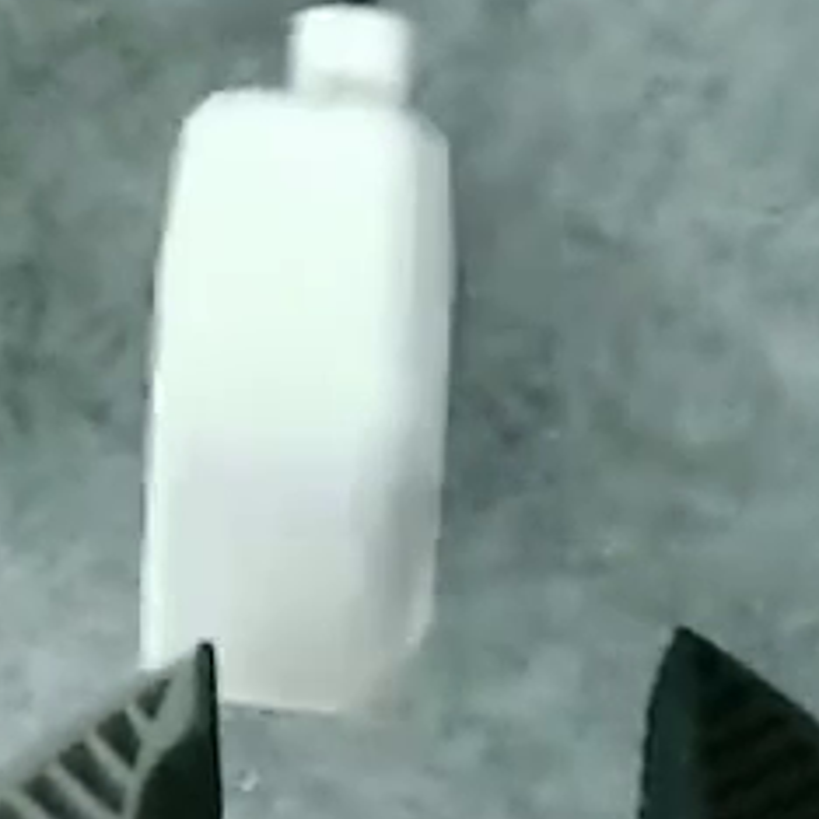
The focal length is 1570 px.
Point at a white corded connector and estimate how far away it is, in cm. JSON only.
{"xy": [299, 407], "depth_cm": 14.3}
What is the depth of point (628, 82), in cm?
14.2
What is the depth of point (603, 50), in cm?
14.2
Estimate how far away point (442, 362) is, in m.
0.147
